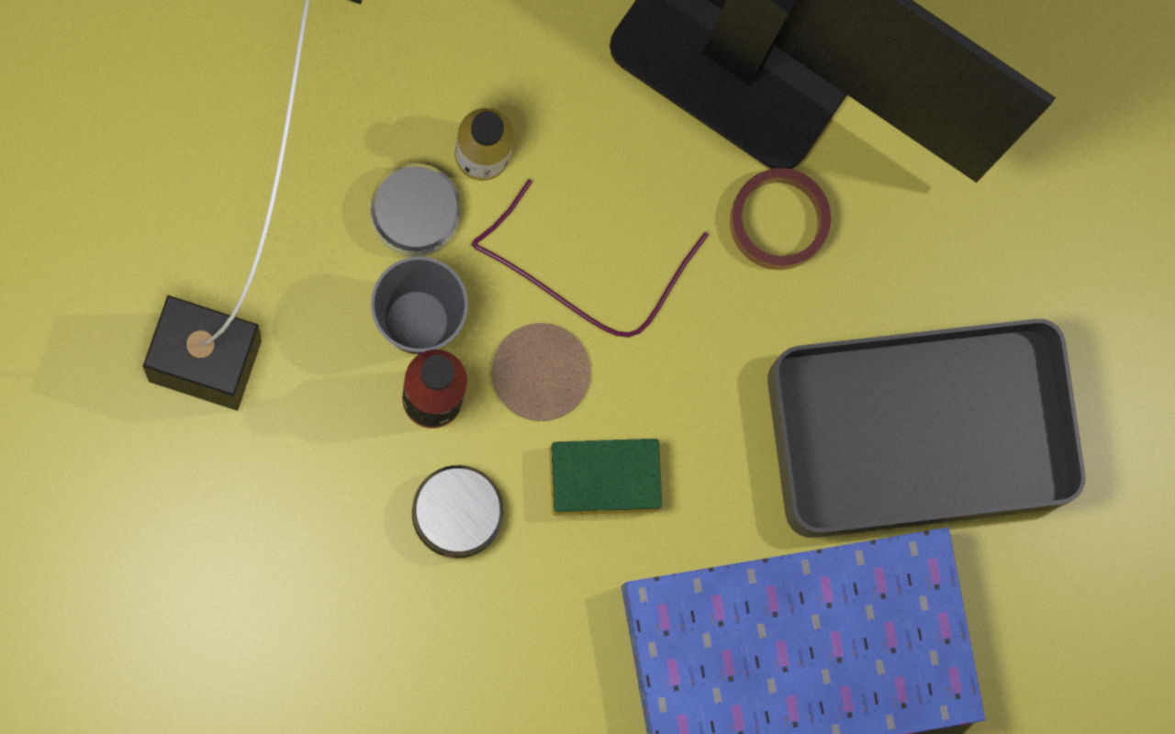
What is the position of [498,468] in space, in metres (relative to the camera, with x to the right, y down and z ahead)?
(-0.083, 0.095, 2.973)

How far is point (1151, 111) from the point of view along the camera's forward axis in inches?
121.00

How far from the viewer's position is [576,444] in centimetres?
294.4

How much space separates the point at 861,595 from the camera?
2.929 m

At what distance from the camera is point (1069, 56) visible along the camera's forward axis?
307.5 centimetres

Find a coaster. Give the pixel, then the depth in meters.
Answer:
(541, 372), 2.985 meters

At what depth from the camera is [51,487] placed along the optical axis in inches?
115.68

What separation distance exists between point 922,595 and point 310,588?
0.568 metres

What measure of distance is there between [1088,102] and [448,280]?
658 millimetres

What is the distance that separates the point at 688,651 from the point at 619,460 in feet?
0.624

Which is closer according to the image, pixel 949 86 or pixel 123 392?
pixel 949 86

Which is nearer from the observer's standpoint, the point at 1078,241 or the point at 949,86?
the point at 949,86

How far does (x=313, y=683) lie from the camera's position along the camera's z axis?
2.929 metres

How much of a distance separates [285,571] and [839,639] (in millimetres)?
518

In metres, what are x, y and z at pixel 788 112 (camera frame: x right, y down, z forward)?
(0.194, -0.245, 3.035)

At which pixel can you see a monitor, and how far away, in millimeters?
[820, 61], 2927 millimeters

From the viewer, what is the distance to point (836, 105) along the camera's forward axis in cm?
304.0

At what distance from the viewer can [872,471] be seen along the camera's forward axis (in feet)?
9.830
